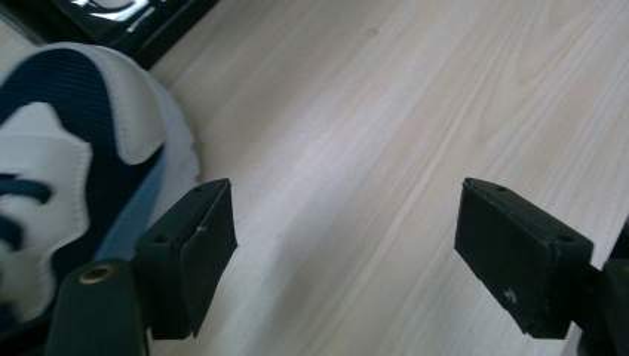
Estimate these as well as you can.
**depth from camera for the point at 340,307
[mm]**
141

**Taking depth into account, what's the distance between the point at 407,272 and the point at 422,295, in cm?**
1.2

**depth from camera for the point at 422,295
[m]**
0.141

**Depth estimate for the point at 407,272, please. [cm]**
14.4

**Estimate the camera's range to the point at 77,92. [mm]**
121

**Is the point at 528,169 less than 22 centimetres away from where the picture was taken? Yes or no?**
yes

